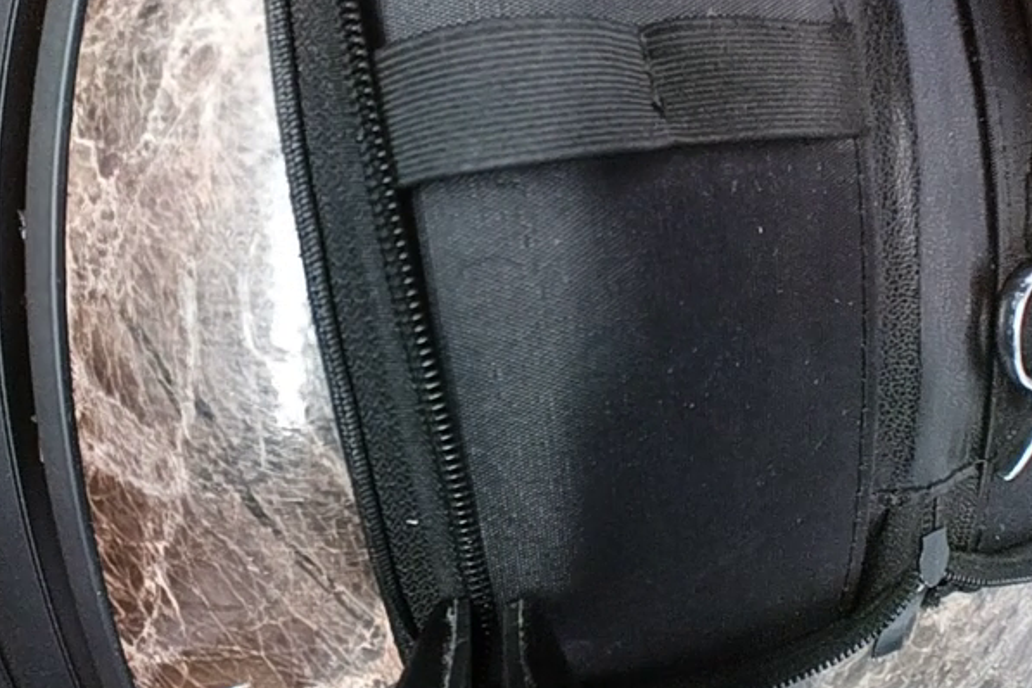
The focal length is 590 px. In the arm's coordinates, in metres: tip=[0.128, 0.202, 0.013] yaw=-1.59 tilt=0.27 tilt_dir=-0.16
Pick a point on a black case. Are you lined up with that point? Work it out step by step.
Black case: at (661, 185)
Where the gripper would land: (487, 625)
Gap right in the picture ≈ 0.026 m
Gap up in the picture ≈ 0.073 m
Picture right, in the arm's axes = (cos(yaw), sin(yaw)) = (cos(-1.59), sin(-1.59)) = (-0.019, -1.000)
Picture up, in the arm's axes = (-sin(yaw), cos(yaw)) = (1.000, -0.019)
Move = gap right * picture right + gap up * picture up = 0.026 * (-0.019, -1.000) + 0.073 * (1.000, -0.019) = (0.073, -0.027) m
New position = tip + move = (0.128, 0.202) + (0.073, -0.027) = (0.201, 0.175) m
Length of the move = sqrt(0.073^2 + (-0.027)^2) = 0.078 m
Lined up (within 0.02 m)? 0.078 >= 0.02, so no
